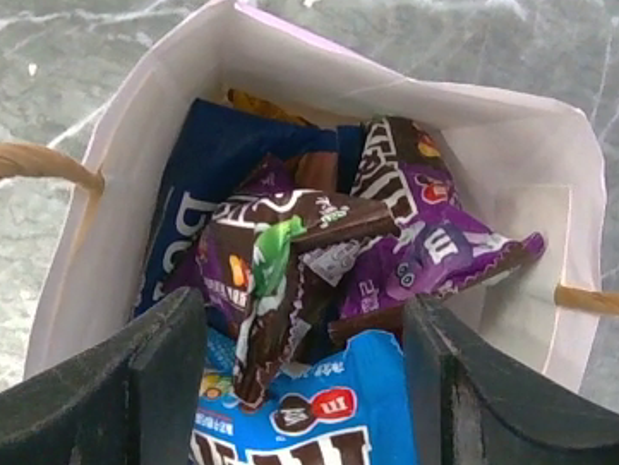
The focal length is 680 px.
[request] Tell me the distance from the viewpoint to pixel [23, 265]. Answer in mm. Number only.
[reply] 328
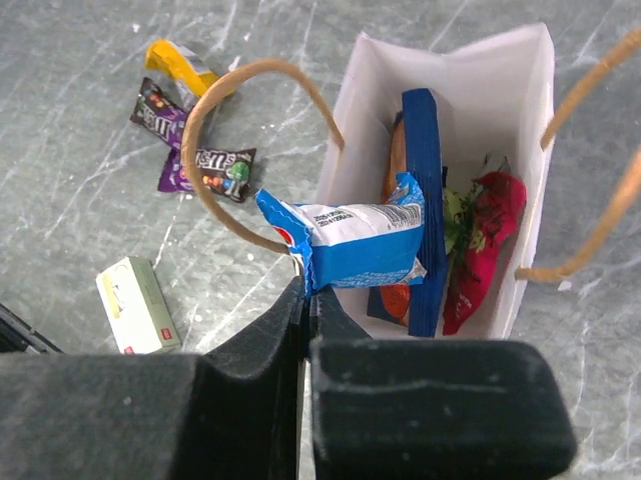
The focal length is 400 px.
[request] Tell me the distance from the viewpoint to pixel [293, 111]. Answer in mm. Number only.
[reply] 429
